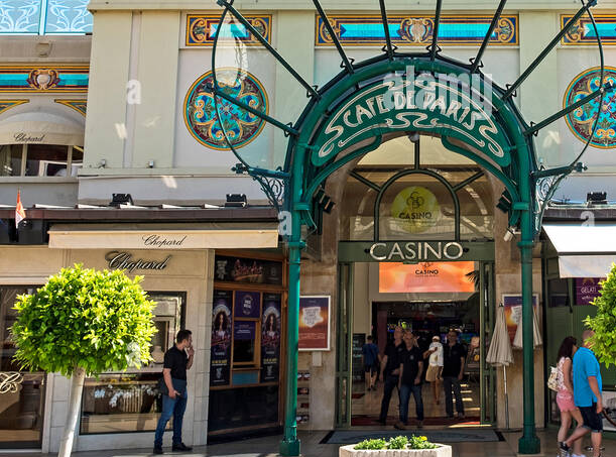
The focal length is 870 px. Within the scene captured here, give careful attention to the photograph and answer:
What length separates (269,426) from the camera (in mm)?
15575

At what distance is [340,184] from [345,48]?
2.79m

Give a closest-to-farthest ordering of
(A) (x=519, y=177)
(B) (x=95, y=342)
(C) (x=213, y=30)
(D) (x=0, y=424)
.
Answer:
(B) (x=95, y=342)
(A) (x=519, y=177)
(D) (x=0, y=424)
(C) (x=213, y=30)

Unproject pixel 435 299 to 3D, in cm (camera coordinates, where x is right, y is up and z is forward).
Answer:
(239, -133, 1636)

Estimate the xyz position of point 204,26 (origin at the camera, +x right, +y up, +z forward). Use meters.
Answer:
(-2.04, 3.99, 17.27)

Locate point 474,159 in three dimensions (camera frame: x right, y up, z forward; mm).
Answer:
(2518, 1031, 12959)

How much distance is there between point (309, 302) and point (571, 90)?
6469 mm

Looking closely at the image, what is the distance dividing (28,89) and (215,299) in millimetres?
7128

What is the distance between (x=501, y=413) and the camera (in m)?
15.0

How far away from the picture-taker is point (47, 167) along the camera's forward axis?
18308mm

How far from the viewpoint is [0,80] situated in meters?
18.8

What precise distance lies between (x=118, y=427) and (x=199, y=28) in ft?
25.1

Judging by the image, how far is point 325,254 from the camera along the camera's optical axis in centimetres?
1566

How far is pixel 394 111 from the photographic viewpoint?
1225 cm

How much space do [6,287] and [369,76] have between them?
6.60 metres

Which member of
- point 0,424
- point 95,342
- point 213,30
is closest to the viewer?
point 95,342

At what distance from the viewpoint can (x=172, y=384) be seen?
13.4 m

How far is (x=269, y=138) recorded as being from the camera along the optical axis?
1691 cm

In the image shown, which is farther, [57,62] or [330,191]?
[57,62]

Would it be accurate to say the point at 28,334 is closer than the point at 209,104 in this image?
Yes

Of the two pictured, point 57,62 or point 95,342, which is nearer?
point 95,342

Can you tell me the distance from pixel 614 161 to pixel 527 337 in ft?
19.4

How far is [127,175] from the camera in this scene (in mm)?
17061
